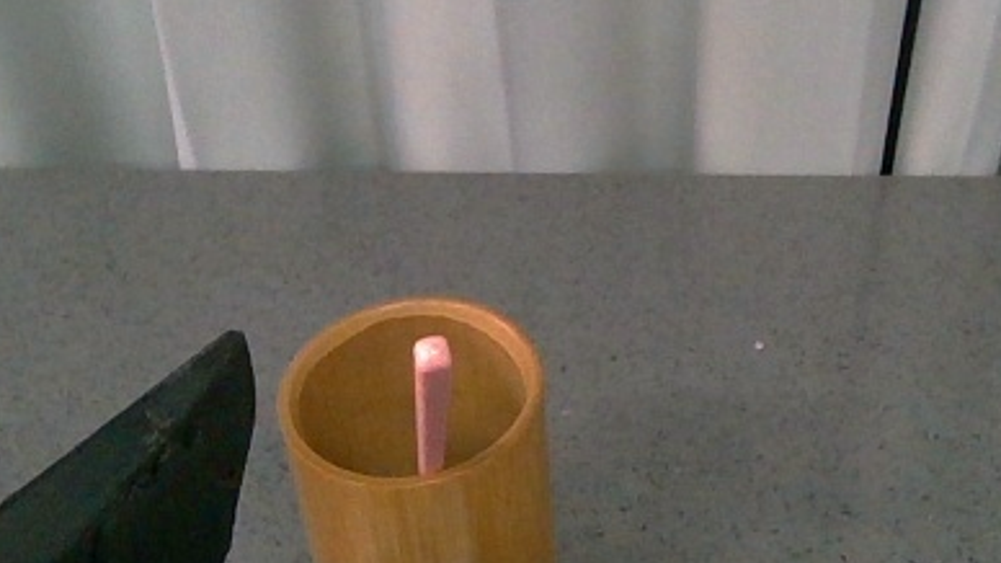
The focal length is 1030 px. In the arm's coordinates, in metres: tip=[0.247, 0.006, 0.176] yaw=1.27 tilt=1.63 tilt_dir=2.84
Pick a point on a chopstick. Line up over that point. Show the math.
Chopstick: at (432, 406)
Spot straight below the gripper: below the picture
Gap right in the picture ≈ -0.043 m
Gap up in the picture ≈ 0.105 m
Picture right, in the arm's axes = (cos(yaw), sin(yaw)) = (cos(1.27), sin(1.27)) = (0.296, 0.955)
Picture up, in the arm's axes = (-sin(yaw), cos(yaw)) = (-0.955, 0.296)
Move = gap right * picture right + gap up * picture up = -0.043 * (0.296, 0.955) + 0.105 * (-0.955, 0.296) = (-0.113, -0.010) m
Goal = tip + move = (0.247, 0.006) + (-0.113, -0.010) = (0.134, -0.004) m
Length of the move = sqrt((-0.113)^2 + (-0.010)^2) = 0.113 m
Already lined up (within 0.02 m)? 0.113 >= 0.02, so no
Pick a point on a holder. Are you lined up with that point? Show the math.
Holder: at (421, 522)
Spot straight below the gripper: below the picture
Gap right in the picture ≈ -0.055 m
Gap up in the picture ≈ 0.130 m
Picture right, in the arm's axes = (cos(yaw), sin(yaw)) = (cos(1.27), sin(1.27)) = (0.296, 0.955)
Picture up, in the arm's axes = (-sin(yaw), cos(yaw)) = (-0.955, 0.296)
Move = gap right * picture right + gap up * picture up = -0.055 * (0.296, 0.955) + 0.130 * (-0.955, 0.296) = (-0.140, -0.014) m
Goal = tip + move = (0.247, 0.006) + (-0.140, -0.014) = (0.107, -0.008) m
Length of the move = sqrt((-0.140)^2 + (-0.014)^2) = 0.141 m
Lined up (within 0.02 m)? 0.141 >= 0.02, so no
